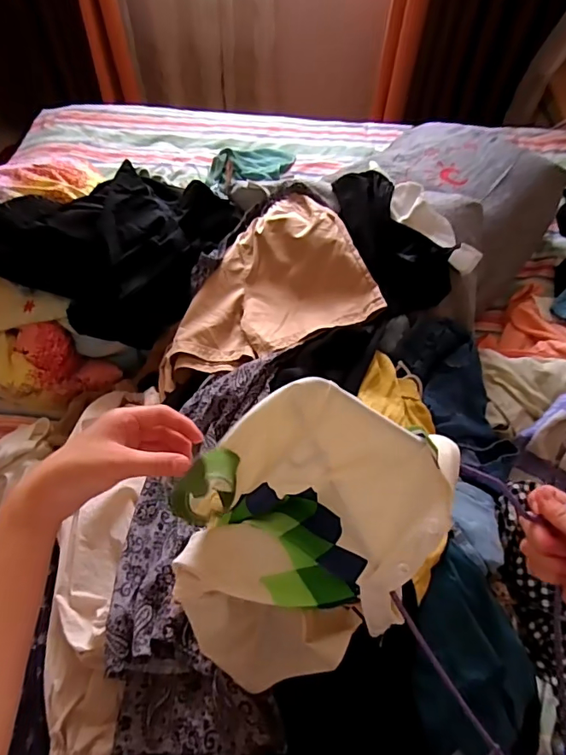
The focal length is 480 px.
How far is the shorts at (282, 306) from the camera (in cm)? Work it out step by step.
Endpoints: (157, 384), (382, 296)
Real size ~ 44.1 cm
Apparent size = sqrt((382 - 157)**2 + (384 - 296)**2) = 242 px
Depth = focal length * real size / apparent size = 480 * 44.1 / 242 = 87.5 cm
